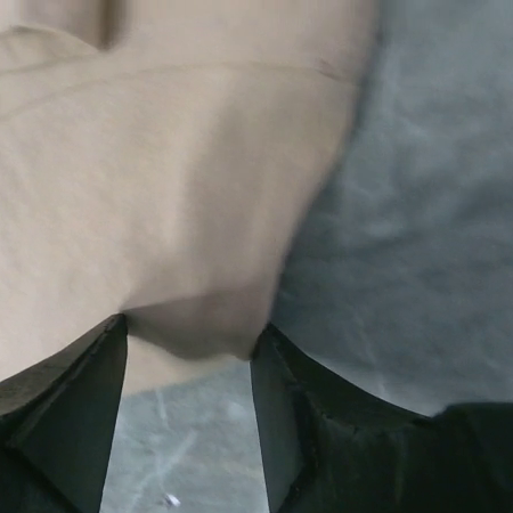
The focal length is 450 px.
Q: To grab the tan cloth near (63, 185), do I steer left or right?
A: left
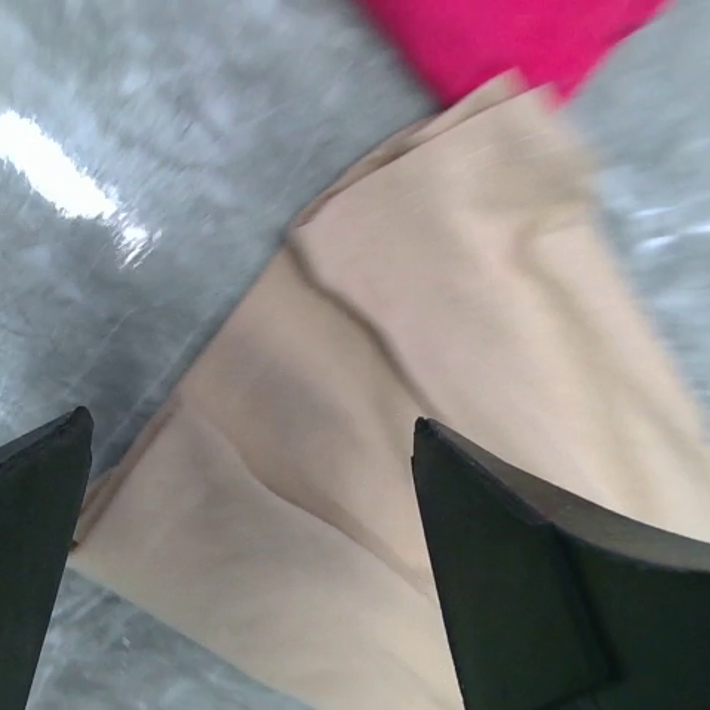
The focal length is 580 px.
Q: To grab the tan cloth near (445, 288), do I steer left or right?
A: right
